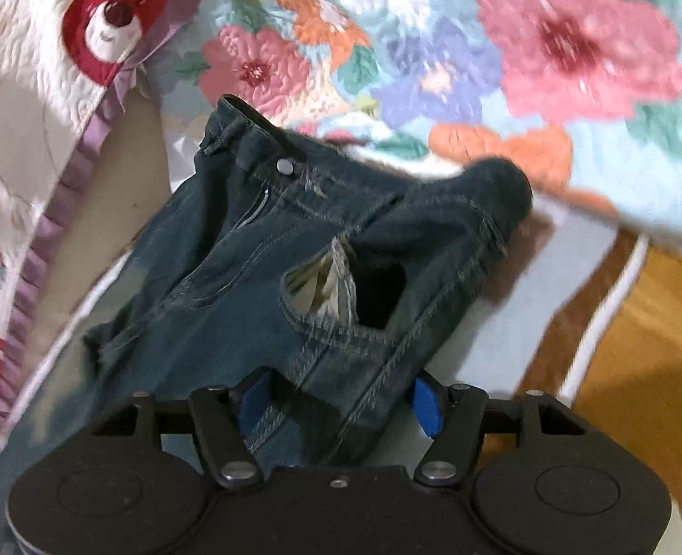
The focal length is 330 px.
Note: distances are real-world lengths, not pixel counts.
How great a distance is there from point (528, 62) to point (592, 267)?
0.151 metres

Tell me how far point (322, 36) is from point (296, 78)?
2.89 inches

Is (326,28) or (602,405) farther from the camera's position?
(326,28)

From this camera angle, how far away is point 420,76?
0.277 m

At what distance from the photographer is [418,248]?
0.469 feet

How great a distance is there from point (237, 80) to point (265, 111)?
6.3 cm

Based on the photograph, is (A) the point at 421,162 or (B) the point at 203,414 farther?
(A) the point at 421,162

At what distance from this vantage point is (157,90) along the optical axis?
37.1cm

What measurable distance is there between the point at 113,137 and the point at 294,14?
29.9 cm

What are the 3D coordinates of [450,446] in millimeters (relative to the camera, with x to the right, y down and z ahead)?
(23, 35, 62)

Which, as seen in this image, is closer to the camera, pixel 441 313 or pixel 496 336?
pixel 441 313

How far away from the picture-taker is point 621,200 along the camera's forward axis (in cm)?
12.6

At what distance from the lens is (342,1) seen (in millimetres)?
257

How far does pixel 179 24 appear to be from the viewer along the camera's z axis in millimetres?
315

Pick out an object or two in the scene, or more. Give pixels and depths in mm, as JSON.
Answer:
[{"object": "floral quilt", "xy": [501, 72], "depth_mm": 204}]

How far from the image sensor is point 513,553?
32 millimetres

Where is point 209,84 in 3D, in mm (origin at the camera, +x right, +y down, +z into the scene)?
(-180, -268, 391)

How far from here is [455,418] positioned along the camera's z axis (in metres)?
0.074
